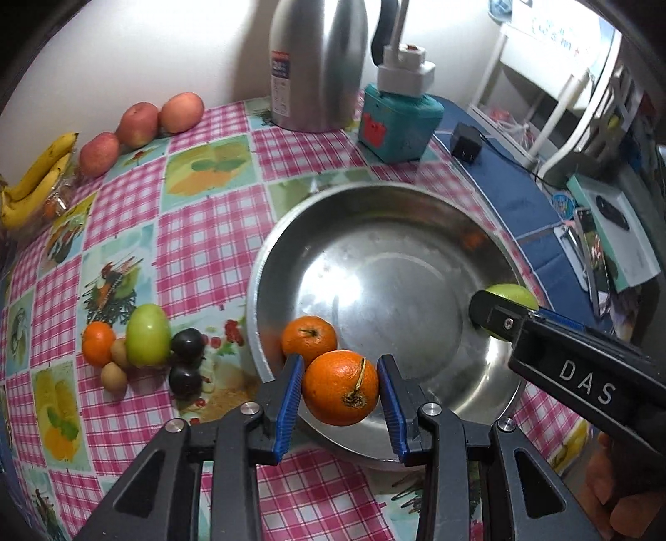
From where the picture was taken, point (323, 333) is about 6.4 inches away.
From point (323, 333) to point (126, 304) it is 7.4 inches.
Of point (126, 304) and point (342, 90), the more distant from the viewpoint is point (342, 90).
